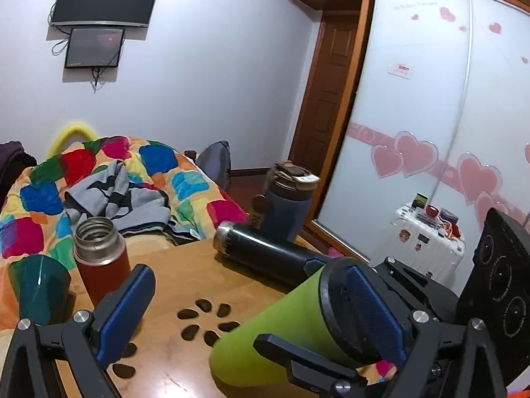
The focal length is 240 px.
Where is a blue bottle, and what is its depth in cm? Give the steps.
Location: (288, 201)
Endpoints: (262, 190), (307, 213)
Apparent span = √((307 - 262)² + (213 - 190)²) = 51 px
True span ≈ 8.4 cm
Distance from the camera = focal length · true span / apparent span = 240 · 8.4 / 51 = 39.5 cm
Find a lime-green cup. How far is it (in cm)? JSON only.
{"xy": [278, 321], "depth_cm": 12.8}
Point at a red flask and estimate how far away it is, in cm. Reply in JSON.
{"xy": [102, 255], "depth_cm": 18.7}
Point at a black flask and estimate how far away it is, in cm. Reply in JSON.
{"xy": [267, 259], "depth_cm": 34.4}
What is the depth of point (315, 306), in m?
0.104
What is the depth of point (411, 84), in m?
1.050
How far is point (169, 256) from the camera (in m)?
0.369
